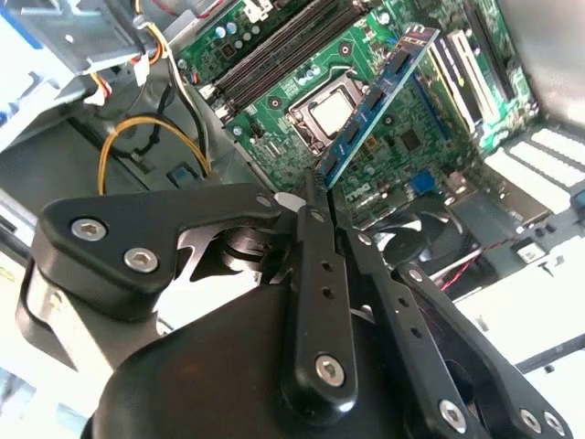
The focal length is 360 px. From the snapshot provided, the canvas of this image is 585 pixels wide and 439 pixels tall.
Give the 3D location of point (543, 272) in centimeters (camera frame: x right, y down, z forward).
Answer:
(16.1, 3.5, 22.9)

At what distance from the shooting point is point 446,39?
0.242m

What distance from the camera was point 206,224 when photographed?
96 mm

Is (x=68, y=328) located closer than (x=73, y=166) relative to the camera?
Yes

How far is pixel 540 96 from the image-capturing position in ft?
1.069

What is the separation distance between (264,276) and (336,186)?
0.203ft

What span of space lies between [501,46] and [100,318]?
362 mm

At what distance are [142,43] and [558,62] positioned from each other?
31.0cm

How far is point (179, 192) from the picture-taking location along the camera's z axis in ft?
0.329

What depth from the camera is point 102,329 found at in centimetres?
7.0

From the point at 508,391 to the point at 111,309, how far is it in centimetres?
9.1

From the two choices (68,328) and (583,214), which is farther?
(583,214)

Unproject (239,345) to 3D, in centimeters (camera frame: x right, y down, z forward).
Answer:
(-1.0, 2.5, 7.1)

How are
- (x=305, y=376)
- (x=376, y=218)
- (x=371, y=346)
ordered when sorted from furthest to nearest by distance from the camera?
(x=376, y=218) → (x=371, y=346) → (x=305, y=376)

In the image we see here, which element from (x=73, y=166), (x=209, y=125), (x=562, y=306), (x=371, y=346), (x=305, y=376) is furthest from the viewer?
(x=562, y=306)

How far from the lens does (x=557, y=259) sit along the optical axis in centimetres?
22.5

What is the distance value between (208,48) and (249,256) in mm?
248

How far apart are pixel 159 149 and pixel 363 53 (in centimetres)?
20.9

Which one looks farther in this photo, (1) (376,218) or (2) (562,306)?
(2) (562,306)

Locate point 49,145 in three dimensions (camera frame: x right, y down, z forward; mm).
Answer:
(-188, -55, 279)

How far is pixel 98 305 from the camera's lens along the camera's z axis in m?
0.072

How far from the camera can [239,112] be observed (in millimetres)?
325

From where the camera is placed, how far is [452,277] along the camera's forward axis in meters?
0.244
